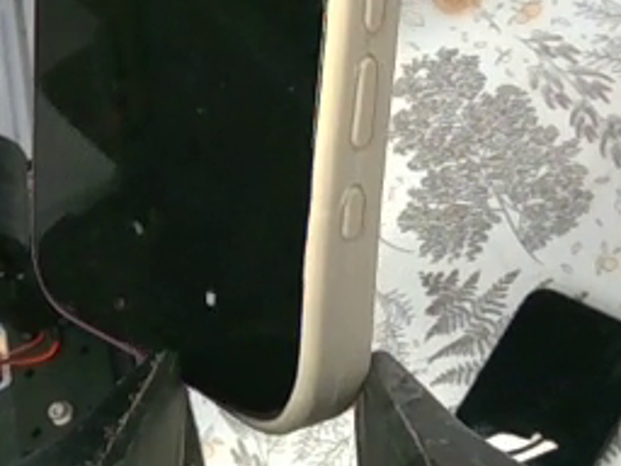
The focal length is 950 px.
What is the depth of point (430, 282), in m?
0.523
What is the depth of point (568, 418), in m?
0.457
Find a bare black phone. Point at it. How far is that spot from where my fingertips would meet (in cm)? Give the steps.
Where the fingertips would meet: pixel (262, 379), depth ≈ 14.9 cm
Bare black phone: pixel (551, 391), depth ≈ 46.5 cm
Forward = object depth − fingertip depth = 46.5 − 14.9 = 31.6 cm
Right of the fingertips ≈ 13.8 cm
Down from the fingertips ≈ 4.7 cm
Distance = √(forward² + right² + down²) = √(31.6² + 13.8² + 4.7²) = 34.8 cm
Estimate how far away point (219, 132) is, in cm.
12.6
